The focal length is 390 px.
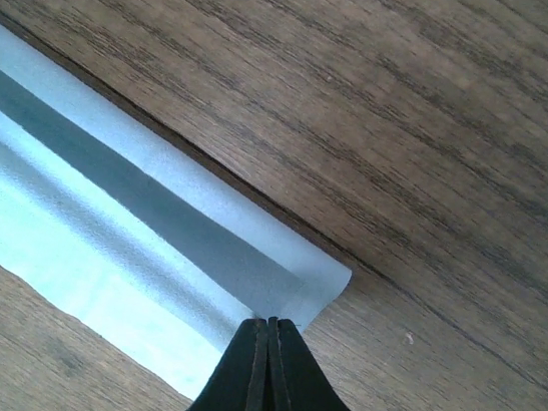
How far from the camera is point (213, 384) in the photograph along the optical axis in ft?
0.207

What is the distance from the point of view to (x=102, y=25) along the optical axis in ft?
0.345

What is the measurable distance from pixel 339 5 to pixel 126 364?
129 millimetres

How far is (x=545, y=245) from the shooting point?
0.105 metres

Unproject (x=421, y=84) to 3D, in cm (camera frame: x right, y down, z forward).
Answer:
(3.7, -3.0, 9.9)

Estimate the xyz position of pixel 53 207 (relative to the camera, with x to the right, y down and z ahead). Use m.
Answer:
(-0.068, 0.000, 0.118)

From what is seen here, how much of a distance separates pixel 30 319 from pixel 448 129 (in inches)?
5.76

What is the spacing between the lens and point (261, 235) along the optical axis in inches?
4.40

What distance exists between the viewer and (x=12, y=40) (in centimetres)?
10.8

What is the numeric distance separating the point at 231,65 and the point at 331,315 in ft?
0.252

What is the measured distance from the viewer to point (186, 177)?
0.111m

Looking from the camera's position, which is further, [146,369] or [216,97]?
[146,369]

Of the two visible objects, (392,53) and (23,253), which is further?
(23,253)

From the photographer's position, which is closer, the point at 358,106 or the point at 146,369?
the point at 358,106

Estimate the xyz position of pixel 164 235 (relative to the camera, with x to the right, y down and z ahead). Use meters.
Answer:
(-0.033, 0.009, 0.115)

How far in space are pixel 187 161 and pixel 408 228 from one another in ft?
0.210

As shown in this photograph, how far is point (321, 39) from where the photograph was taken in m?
0.099

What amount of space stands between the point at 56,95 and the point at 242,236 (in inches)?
2.65

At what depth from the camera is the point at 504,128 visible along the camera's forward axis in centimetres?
9.9

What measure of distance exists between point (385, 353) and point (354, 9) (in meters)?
0.096

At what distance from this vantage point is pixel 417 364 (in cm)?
11.8
